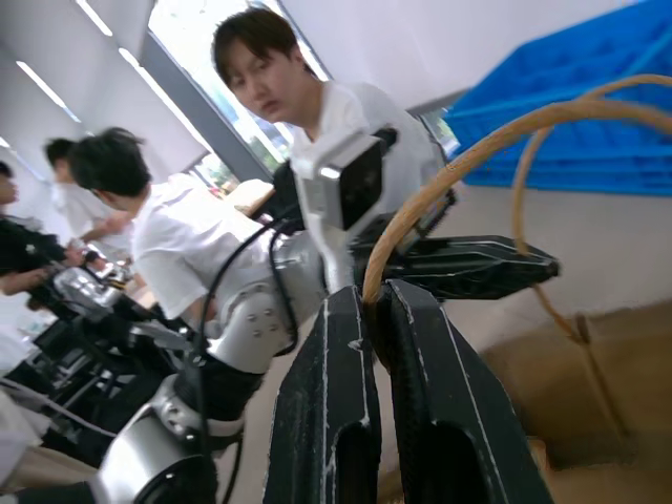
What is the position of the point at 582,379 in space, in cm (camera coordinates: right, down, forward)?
(15.6, 7.9, 25.4)

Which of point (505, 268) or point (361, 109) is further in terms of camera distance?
point (361, 109)

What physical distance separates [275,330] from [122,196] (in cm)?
100.9

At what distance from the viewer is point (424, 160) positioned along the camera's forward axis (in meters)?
0.875

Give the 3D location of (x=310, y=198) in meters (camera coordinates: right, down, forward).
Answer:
(-0.011, -0.028, 0.222)

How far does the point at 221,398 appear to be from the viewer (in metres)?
0.287

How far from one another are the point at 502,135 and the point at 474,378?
0.157 ft

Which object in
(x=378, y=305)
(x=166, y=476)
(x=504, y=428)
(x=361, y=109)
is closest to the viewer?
(x=504, y=428)

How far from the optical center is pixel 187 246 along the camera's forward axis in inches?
39.36

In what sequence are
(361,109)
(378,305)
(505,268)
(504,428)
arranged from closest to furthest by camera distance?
(504,428)
(378,305)
(505,268)
(361,109)

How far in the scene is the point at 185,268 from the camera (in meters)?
0.993

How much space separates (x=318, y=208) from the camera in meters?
0.224

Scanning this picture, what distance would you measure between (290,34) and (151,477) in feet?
2.687

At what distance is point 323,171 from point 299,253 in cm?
8.8

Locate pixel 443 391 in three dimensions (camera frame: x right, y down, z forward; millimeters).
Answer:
(17, 21, 62)

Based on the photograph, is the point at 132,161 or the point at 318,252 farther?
the point at 132,161

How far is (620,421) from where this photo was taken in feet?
0.819

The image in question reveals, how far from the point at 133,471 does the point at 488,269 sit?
25.9 centimetres

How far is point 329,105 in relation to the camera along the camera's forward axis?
89.0cm

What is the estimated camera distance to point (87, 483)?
11.44 inches

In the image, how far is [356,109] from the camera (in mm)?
857

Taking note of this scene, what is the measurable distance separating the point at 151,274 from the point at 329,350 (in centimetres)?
101.2

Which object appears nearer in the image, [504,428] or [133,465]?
[504,428]
